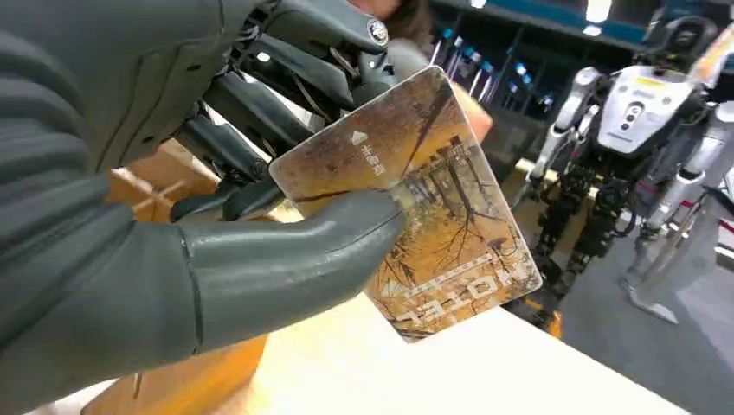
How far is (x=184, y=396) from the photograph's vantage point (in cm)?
20.3

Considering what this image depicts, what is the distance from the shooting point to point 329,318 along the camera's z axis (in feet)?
1.290

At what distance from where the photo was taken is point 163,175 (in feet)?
0.869

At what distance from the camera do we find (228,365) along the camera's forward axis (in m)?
0.230
